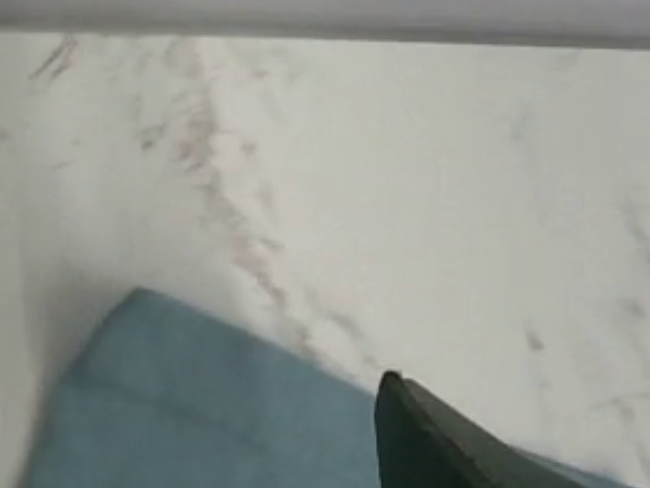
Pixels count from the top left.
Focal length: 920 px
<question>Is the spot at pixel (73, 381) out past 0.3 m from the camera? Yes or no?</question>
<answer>no</answer>
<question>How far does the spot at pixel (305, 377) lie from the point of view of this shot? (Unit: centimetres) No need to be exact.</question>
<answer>approx. 23 cm</answer>
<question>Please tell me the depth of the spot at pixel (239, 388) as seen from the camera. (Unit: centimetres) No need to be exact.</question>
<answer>approx. 21 cm</answer>
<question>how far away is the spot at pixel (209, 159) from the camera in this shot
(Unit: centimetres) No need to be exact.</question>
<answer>approx. 22 cm</answer>
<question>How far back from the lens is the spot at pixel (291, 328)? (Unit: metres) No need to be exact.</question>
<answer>approx. 0.23 m</answer>
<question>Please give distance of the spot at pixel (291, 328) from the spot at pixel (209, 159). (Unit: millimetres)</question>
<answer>approx. 46 mm</answer>
